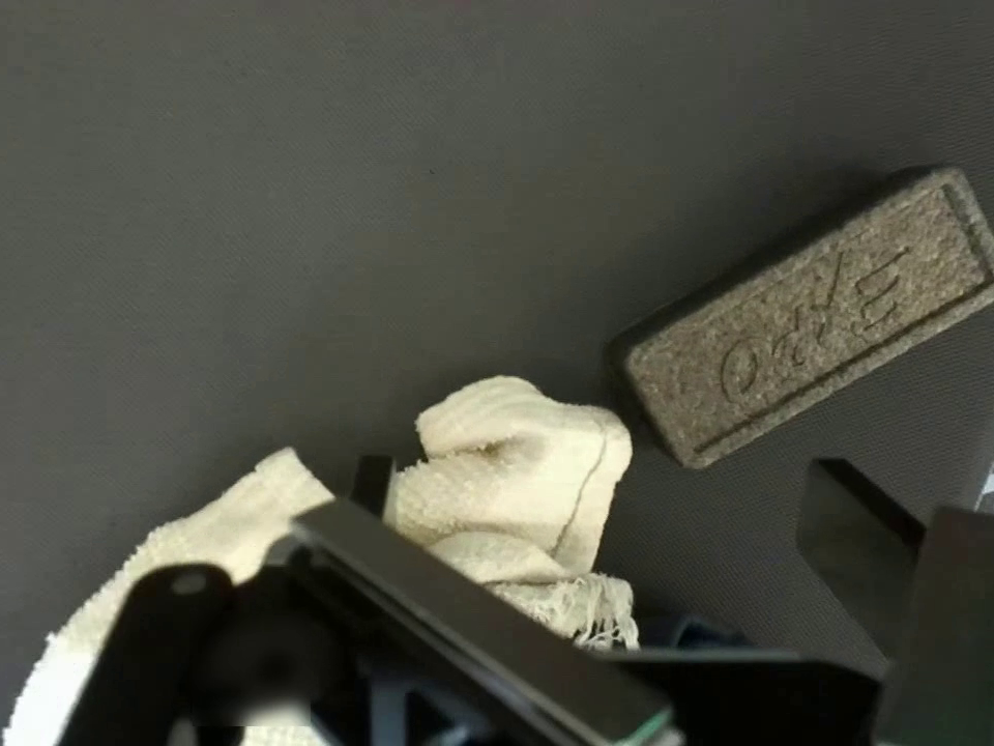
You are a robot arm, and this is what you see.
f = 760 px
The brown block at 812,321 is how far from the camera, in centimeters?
25.6 centimeters
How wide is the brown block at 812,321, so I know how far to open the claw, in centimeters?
5.0 centimeters
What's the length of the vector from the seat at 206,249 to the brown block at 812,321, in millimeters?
204 millimeters
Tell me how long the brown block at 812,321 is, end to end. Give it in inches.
5.1 inches
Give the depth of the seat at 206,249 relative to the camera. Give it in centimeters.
25.1 centimeters
